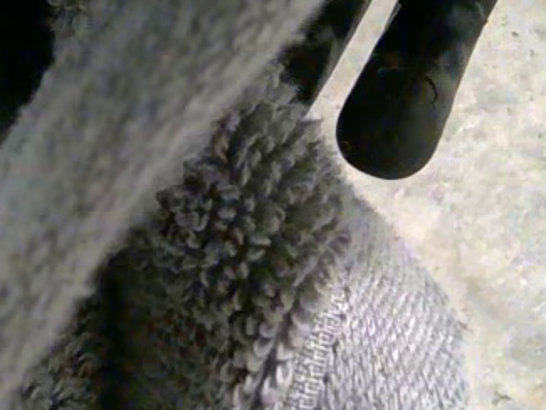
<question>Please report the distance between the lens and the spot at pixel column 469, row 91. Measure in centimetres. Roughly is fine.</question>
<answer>64</answer>
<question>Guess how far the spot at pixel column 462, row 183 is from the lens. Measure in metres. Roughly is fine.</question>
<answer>0.65</answer>
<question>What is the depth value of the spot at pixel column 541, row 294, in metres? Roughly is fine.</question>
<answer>0.63</answer>
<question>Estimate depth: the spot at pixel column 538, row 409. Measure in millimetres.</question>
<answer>638</answer>
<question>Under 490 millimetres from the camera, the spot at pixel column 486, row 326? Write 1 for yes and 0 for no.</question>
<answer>0</answer>
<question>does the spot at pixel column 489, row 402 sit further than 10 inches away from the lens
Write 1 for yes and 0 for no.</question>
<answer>1</answer>
